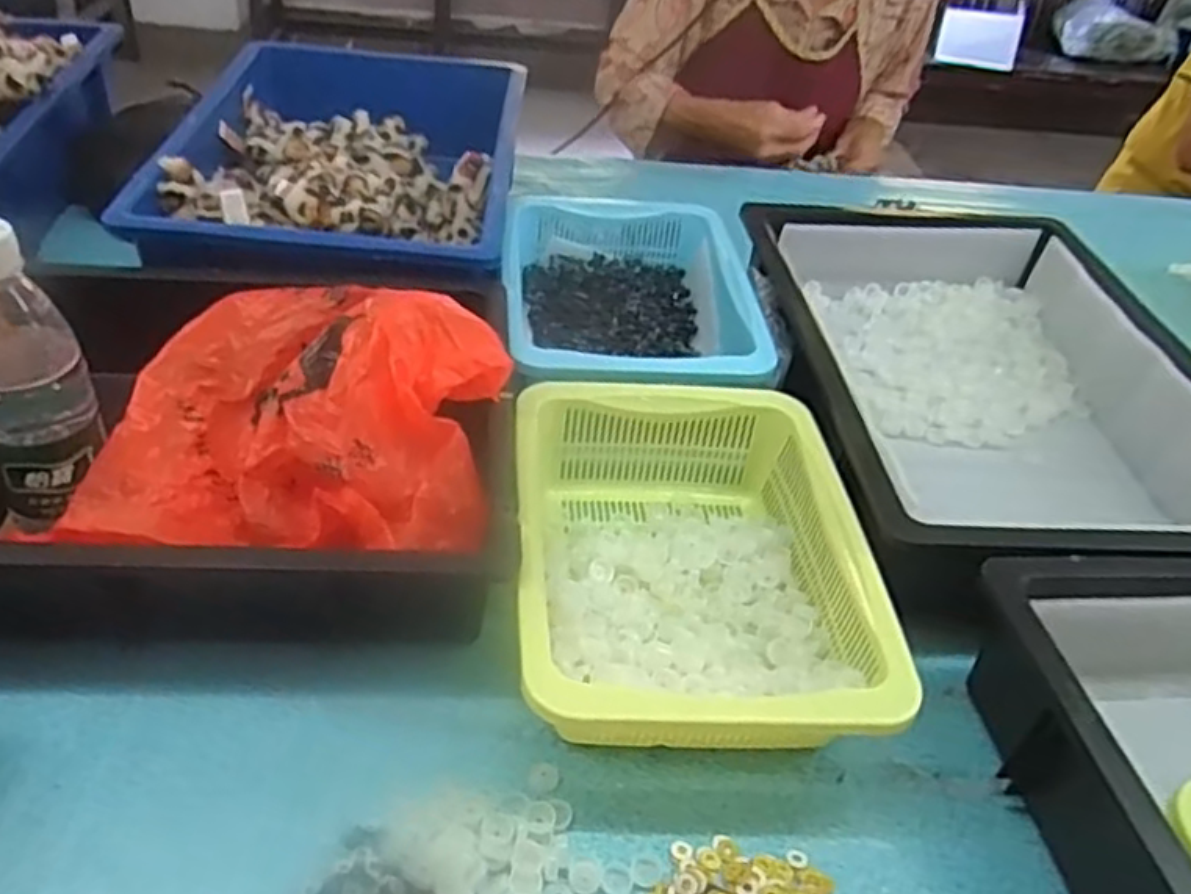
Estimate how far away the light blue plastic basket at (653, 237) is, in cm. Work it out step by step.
Endpoints: (503, 291), (757, 291)
Physical size ≈ 22.5 cm
Apparent size = 757 - 503 = 254 px
Focal length ≈ 910 px
Distance = focal length · physical size / apparent size = 910 · 22.5 / 254 = 80.6 cm
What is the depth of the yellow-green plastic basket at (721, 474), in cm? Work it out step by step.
Endpoints: (518, 656), (912, 656)
Physical size ≈ 25.0 cm
Apparent size = 912 - 518 = 394 px
Distance = focal length · physical size / apparent size = 910 · 25.0 / 394 = 57.7 cm
